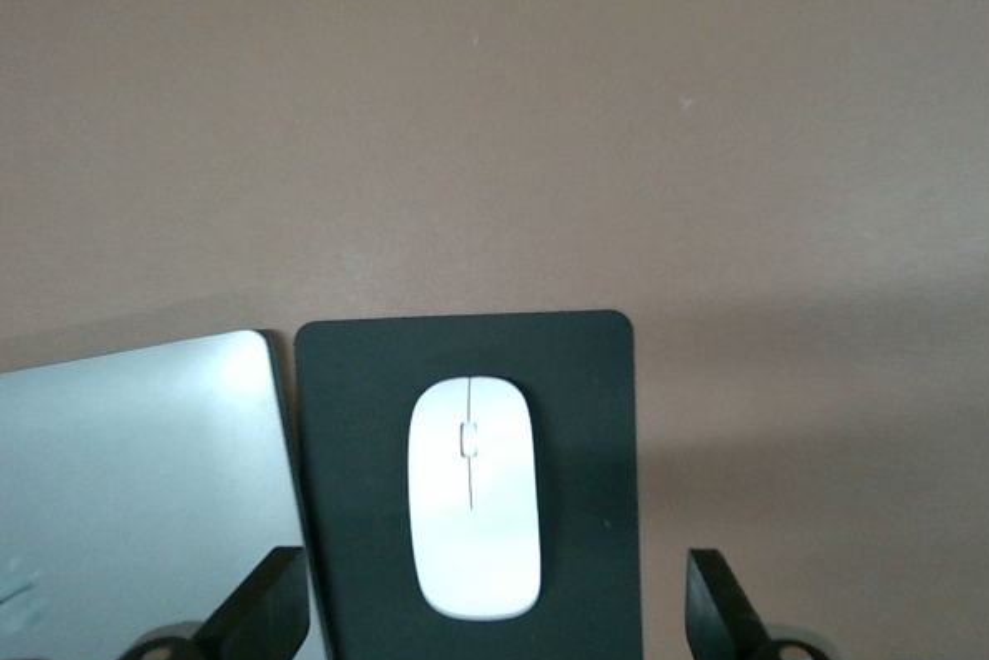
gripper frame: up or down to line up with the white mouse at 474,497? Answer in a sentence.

Shift down.

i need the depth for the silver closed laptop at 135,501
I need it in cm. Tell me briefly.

Approximately 30.7 centimetres.

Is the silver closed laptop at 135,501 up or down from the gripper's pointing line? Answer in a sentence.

Go down.

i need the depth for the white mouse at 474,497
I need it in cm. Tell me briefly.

Approximately 29.4 centimetres.

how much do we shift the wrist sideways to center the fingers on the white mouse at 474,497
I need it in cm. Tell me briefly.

From here, 1.8 centimetres to the left.

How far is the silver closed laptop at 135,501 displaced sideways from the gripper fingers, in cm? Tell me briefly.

18.3 centimetres to the left, more or less.

